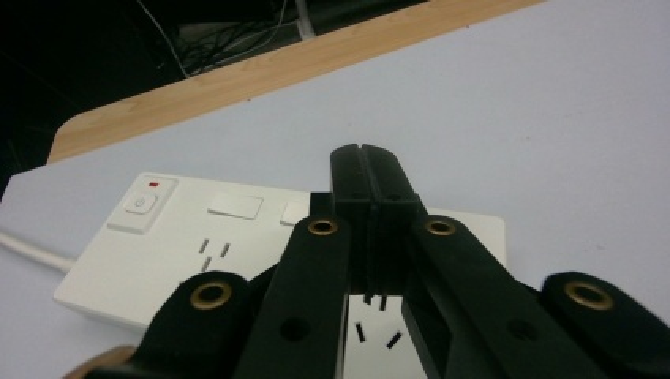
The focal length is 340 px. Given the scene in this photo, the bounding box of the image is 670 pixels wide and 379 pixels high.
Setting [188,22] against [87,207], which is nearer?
[87,207]

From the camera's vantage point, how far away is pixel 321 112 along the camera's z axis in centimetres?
26.8

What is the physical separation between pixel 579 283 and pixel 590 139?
0.194 meters

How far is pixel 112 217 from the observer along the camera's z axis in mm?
199

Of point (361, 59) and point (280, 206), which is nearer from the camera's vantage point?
point (280, 206)

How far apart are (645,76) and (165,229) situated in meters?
0.327

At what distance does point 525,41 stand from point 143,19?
5.820 feet

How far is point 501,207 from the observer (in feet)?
0.633

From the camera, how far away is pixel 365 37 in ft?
1.181

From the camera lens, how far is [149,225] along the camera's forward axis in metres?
0.191

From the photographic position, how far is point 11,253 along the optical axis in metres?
0.229

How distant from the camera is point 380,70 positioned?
29.0cm

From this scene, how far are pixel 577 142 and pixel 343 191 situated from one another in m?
0.194

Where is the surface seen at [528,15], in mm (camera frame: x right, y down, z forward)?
(173, -156, 304)

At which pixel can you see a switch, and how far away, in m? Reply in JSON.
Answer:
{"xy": [139, 204], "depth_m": 0.200}

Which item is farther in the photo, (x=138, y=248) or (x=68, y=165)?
(x=68, y=165)

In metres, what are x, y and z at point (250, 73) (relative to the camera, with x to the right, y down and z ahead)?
(-0.088, -0.121, 0.356)

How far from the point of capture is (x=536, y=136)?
21.9cm
